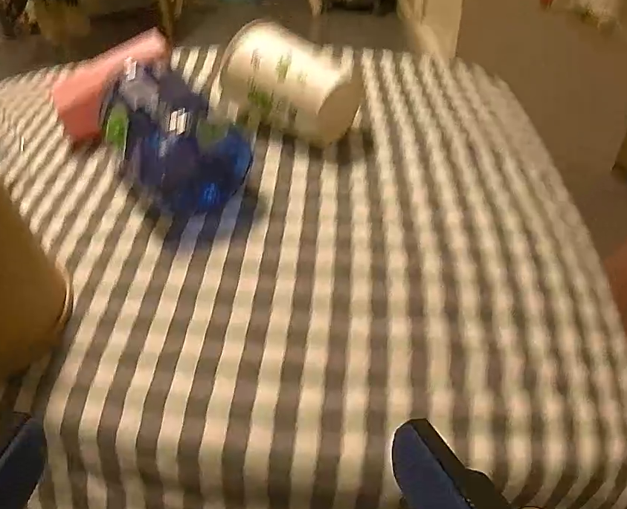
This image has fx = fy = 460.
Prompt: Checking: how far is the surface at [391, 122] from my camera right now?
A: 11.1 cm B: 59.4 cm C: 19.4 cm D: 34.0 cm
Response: D: 34.0 cm

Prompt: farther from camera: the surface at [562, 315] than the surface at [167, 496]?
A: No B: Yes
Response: B: Yes

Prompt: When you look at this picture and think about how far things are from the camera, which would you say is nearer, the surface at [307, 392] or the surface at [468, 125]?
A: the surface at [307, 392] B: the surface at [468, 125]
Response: A: the surface at [307, 392]

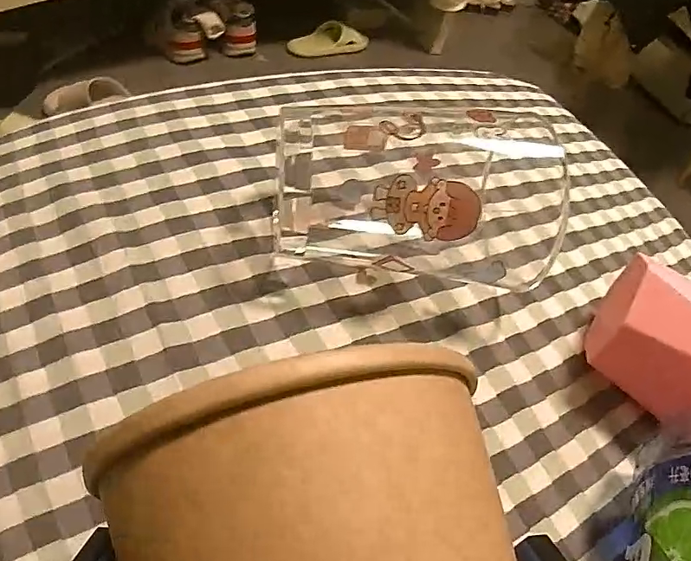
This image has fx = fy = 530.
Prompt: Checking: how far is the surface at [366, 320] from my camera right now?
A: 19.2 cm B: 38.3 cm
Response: A: 19.2 cm

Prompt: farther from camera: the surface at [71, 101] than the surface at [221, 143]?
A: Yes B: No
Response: A: Yes

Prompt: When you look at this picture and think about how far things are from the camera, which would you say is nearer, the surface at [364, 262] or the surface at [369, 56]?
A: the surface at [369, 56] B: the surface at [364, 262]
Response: B: the surface at [364, 262]

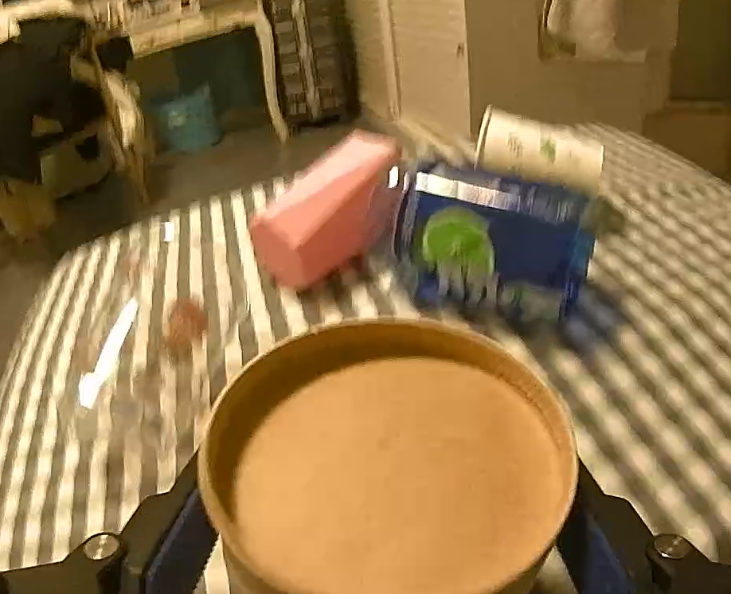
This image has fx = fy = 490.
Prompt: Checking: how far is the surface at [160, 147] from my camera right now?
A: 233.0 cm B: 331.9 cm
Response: A: 233.0 cm

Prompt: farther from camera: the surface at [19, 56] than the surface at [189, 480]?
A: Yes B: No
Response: A: Yes

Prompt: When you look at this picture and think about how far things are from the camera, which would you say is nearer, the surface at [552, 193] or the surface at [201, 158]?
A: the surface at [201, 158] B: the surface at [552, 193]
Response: B: the surface at [552, 193]

